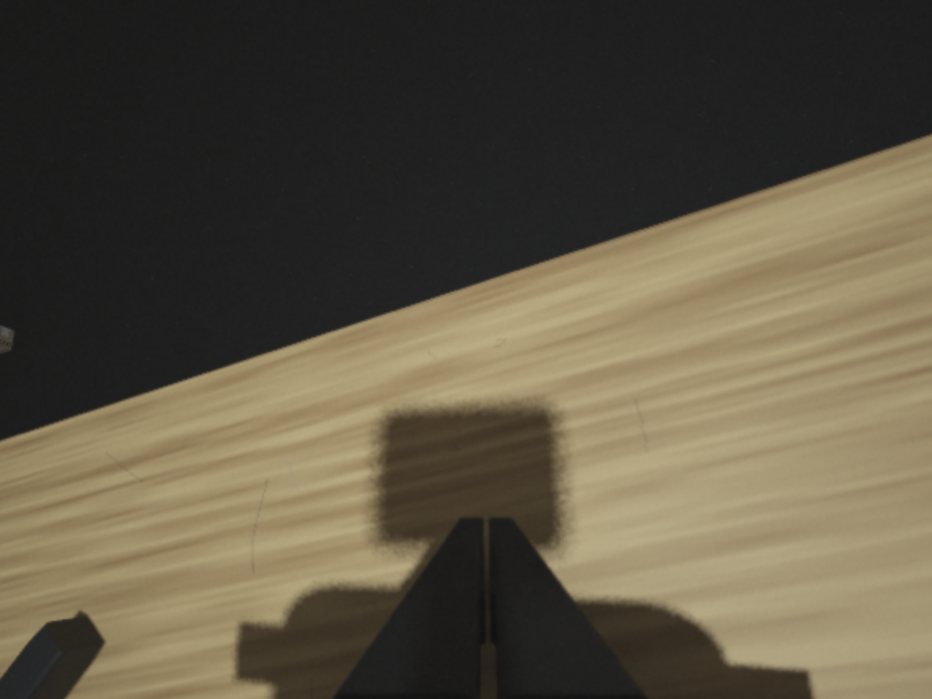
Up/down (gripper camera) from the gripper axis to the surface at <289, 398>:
Up
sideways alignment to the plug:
Left: 5 inches
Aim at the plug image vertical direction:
Down
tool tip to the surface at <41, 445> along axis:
2 inches
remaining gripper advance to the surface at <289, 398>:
2 inches
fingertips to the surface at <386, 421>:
2 inches
